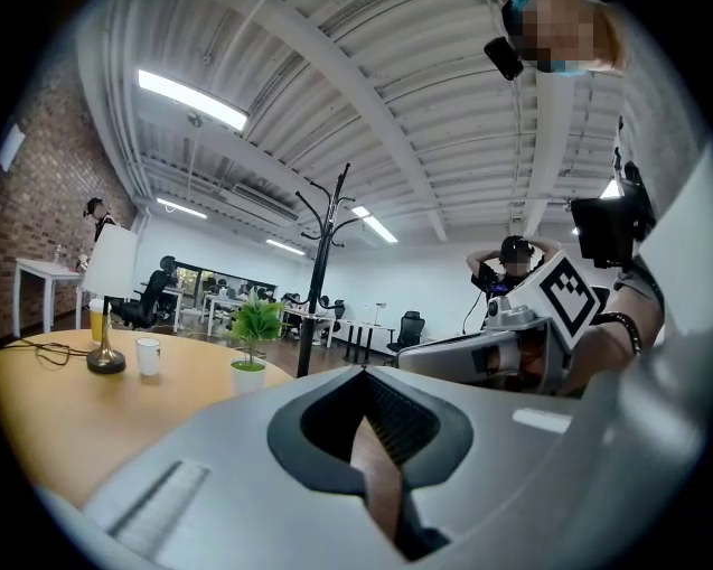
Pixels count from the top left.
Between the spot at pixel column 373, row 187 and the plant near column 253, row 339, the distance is 299 centimeters.
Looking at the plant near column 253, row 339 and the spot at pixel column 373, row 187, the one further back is the spot at pixel column 373, row 187.
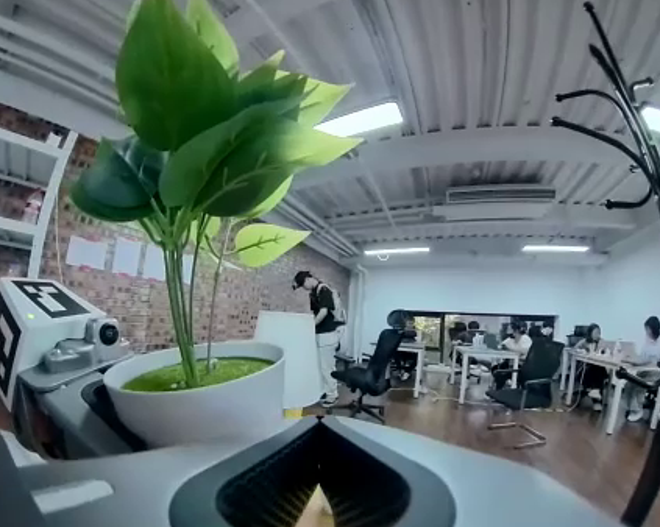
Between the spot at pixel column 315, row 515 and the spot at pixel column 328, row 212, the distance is 435 centimeters.
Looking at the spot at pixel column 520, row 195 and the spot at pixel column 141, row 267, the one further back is the spot at pixel column 520, row 195.
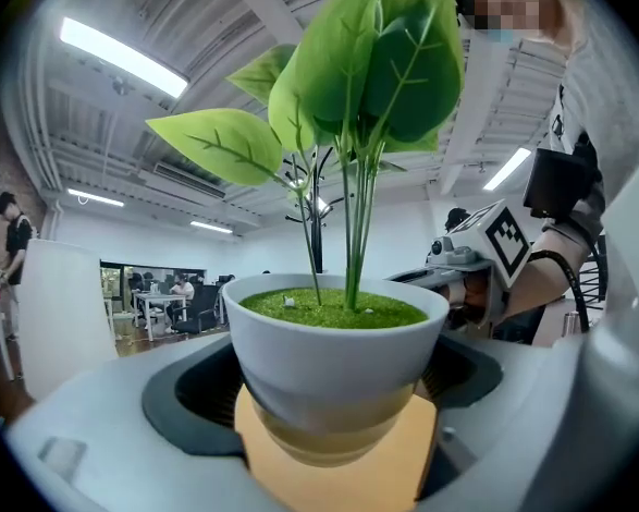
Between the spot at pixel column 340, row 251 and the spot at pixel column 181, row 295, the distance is 358 centimeters.
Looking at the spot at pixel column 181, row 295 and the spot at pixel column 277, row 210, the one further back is the spot at pixel column 277, row 210.
